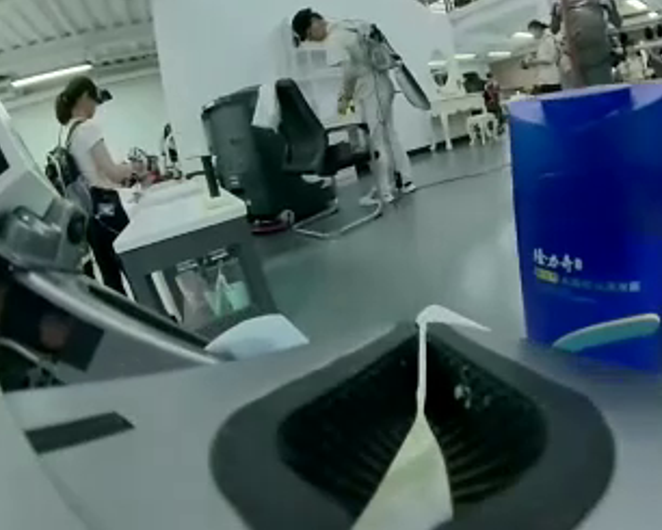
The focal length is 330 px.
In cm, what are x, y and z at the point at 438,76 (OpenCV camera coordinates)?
(164.0, -298.9, 444.3)

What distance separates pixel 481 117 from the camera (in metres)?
3.985

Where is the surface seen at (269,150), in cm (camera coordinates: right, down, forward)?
(-46.4, -78.5, 227.4)

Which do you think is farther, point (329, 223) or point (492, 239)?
point (329, 223)

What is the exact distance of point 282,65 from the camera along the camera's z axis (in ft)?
9.945

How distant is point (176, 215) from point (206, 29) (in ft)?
7.653

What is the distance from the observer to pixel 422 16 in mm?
3936

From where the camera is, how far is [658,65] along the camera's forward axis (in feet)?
3.441

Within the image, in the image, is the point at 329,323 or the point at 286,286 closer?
the point at 329,323

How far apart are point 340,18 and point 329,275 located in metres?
3.390

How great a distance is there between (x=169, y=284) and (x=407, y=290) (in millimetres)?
1037

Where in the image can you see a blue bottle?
[598,223]

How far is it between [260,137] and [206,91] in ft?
3.002

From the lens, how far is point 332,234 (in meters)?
2.168

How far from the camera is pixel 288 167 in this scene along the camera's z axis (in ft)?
7.035

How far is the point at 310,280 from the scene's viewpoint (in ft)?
5.479

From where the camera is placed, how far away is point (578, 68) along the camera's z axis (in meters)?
1.432

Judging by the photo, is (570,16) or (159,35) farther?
(159,35)
